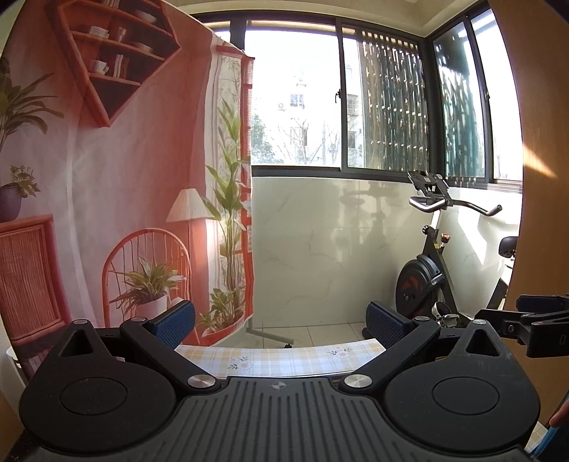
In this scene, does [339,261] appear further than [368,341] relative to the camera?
Yes

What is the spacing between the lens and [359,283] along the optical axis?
1691mm

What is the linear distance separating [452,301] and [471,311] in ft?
0.88

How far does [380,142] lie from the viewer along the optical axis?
170.7cm

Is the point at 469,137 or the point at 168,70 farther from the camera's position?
the point at 469,137

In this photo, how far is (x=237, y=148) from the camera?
1223 millimetres

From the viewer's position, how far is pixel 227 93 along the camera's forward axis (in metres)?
1.09

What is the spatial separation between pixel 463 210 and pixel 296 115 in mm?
1185

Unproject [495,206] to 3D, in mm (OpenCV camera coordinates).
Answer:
(1048, -166, 966)

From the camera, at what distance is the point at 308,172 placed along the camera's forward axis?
1583 millimetres

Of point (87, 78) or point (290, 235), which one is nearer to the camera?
point (87, 78)

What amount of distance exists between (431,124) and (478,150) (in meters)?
0.49

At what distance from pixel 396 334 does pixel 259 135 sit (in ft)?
5.36

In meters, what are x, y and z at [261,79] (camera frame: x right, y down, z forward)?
(-0.117, -1.043, 1.489)

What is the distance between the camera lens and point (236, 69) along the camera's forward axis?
3.662 ft

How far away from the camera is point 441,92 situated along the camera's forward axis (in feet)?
4.87

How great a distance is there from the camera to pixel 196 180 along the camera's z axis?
0.98m

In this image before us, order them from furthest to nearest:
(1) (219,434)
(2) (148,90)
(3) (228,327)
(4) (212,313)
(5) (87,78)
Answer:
(3) (228,327) > (4) (212,313) > (2) (148,90) > (5) (87,78) > (1) (219,434)

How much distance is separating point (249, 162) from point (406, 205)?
1.06 meters

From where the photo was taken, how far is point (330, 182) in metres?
1.56

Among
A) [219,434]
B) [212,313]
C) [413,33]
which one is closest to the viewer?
[219,434]

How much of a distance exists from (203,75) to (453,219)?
1554mm

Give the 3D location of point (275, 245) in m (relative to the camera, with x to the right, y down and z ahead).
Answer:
(-0.022, 0.026, 1.584)
